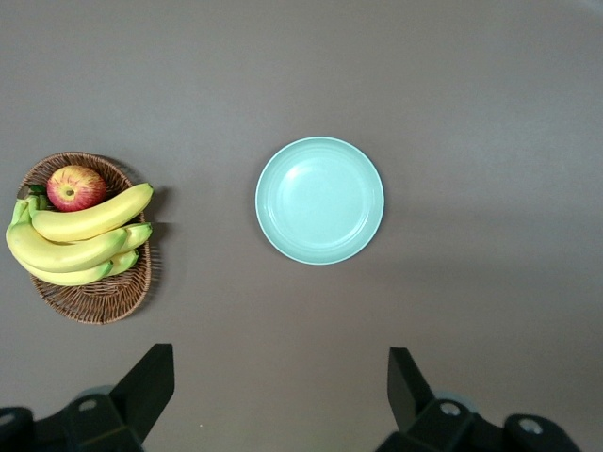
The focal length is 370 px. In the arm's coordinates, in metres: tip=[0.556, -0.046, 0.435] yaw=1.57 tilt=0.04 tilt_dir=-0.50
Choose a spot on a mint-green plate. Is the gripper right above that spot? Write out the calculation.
Mint-green plate: at (318, 193)
Where the gripper would land: (304, 234)
Offset right in the image: about 0.025 m
Offset up in the image: about 0.066 m
Image right, in the arm's axes = (cos(yaw), sin(yaw)) = (cos(1.57), sin(1.57)) = (0.001, 1.000)
Image up, in the arm's axes = (-sin(yaw), cos(yaw)) = (-1.000, 0.001)
Move = offset right * image right + offset up * image up = 0.025 * (0.001, 1.000) + 0.066 * (-1.000, 0.001) = (-0.066, 0.025) m
New position = tip + move = (0.556, -0.046) + (-0.066, 0.025) = (0.490, -0.021) m
Distance to move = sqrt((-0.066)^2 + 0.025^2) = 0.071 m
Lined up (within 0.02 m)? 0.071 >= 0.02, so no
